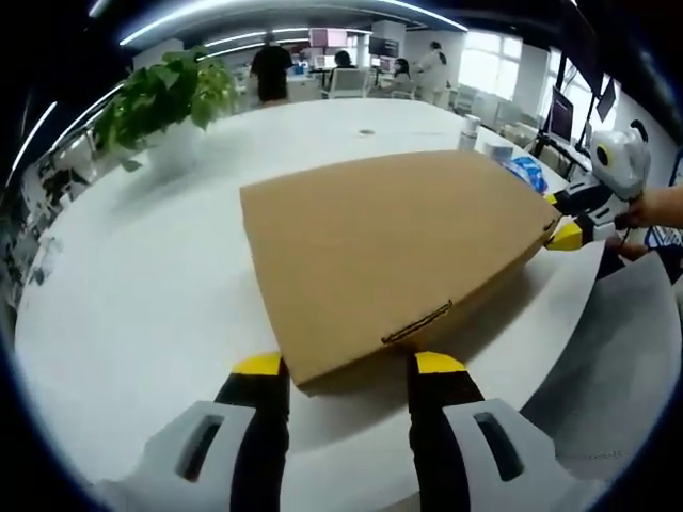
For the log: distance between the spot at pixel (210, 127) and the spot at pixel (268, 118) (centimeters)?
27.4 cm.
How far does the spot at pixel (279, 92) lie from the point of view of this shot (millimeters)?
2066 mm.
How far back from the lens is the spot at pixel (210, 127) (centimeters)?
67.2 cm.
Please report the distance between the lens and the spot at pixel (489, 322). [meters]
0.186 m.
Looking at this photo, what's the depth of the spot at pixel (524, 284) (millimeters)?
216 mm.
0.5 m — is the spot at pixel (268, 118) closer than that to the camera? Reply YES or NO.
NO.
